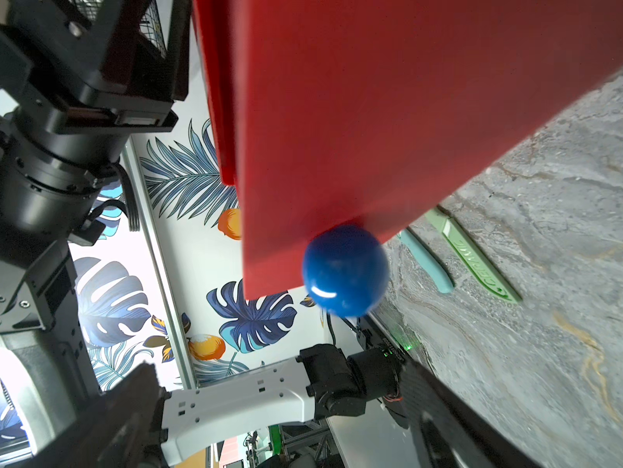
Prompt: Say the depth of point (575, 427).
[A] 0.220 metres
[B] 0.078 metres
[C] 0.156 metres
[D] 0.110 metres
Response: [A]

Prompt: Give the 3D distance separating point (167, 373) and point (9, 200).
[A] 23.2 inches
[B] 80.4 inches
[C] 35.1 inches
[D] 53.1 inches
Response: [A]

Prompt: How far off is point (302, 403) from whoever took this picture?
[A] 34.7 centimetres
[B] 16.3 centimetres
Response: [A]

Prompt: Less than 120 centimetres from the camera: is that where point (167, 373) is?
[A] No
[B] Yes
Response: [B]

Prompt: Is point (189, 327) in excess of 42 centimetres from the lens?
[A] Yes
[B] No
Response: [A]

